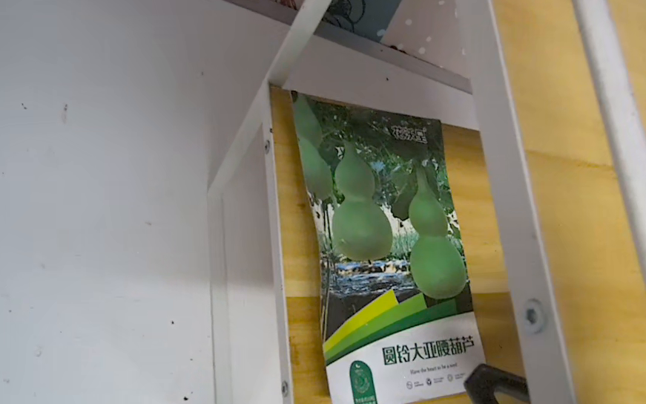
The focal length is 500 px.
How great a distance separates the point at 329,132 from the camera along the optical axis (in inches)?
12.25

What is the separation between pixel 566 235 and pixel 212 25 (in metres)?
0.451

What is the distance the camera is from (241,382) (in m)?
0.400

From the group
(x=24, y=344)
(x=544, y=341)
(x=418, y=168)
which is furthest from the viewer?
(x=24, y=344)

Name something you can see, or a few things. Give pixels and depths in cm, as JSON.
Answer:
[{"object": "seed bag", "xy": [386, 258], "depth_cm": 29.6}]

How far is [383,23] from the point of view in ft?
2.030

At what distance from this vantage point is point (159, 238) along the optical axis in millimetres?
419

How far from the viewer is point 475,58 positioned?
144mm

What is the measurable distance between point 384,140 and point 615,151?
0.231 metres

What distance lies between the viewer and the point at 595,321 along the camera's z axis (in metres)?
0.116

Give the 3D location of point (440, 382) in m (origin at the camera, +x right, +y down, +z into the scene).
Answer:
(0.070, 0.100, 0.282)

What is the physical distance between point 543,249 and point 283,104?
0.705ft

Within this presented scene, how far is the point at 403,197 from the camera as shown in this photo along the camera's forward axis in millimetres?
318

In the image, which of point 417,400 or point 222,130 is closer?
point 417,400

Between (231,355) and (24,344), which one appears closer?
(24,344)

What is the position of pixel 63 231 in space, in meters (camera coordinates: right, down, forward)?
(-0.182, 0.022, 0.395)

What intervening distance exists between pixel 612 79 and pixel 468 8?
56 millimetres

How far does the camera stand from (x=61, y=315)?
1.228 ft
